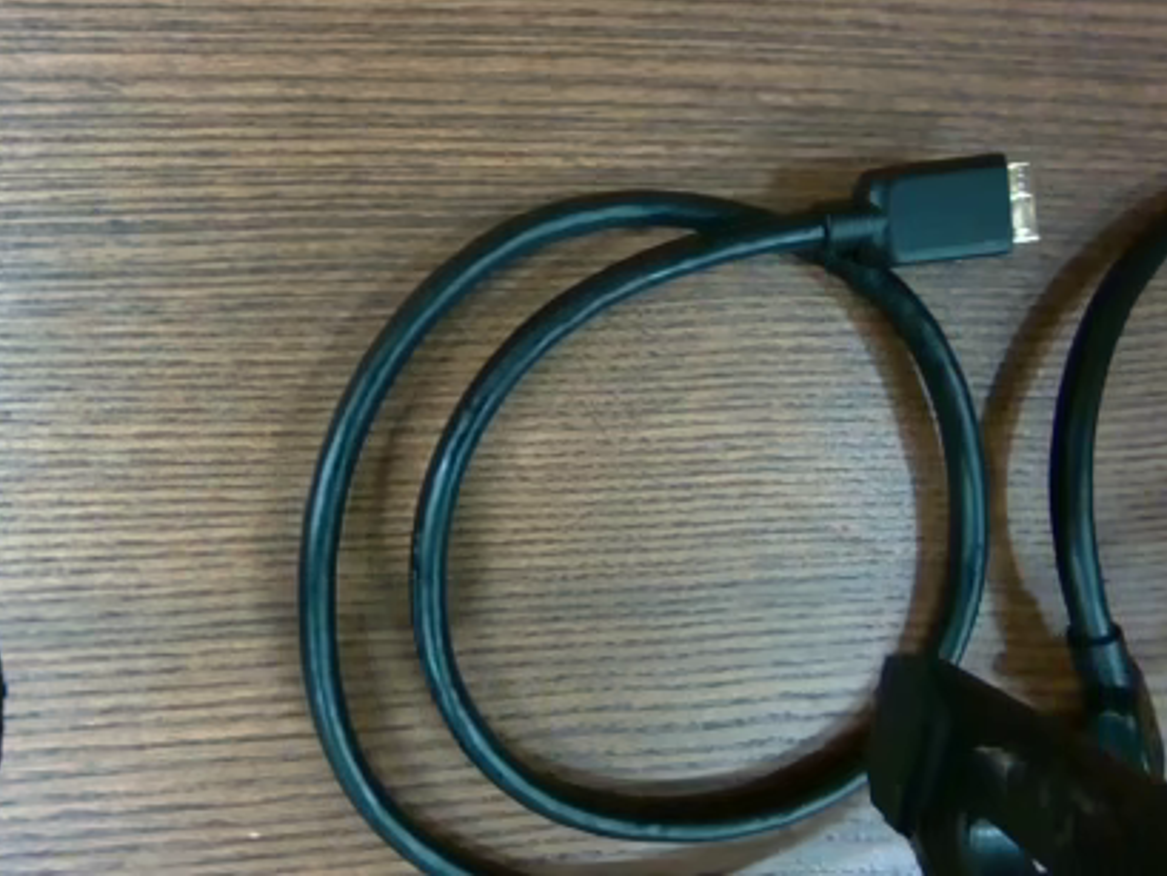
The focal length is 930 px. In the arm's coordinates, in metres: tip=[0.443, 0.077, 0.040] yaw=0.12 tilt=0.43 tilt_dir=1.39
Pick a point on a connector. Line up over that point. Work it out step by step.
Connector: pixel (951, 204)
Spot straight below the gripper: (410, 583)
Error right in the picture ≈ 0.081 m
Error up in the picture ≈ 0.058 m
Picture right, in the arm's axes = (cos(yaw), sin(yaw)) = (cos(0.12), sin(0.12)) = (0.993, 0.120)
Picture up, in the arm's axes = (-sin(yaw), cos(yaw)) = (-0.120, 0.993)
Move = error right · picture right + error up · picture up = 0.081 · (0.993, 0.120) + 0.058 · (-0.120, 0.993) = (0.073, 0.067) m
New position = tip + move = (0.443, 0.077) + (0.073, 0.067) = (0.516, 0.144) m
Length of the move = √(0.073² + 0.067²) = 0.099 m
Lined up already (within 0.02 m)? 0.099 ≥ 0.02, so no
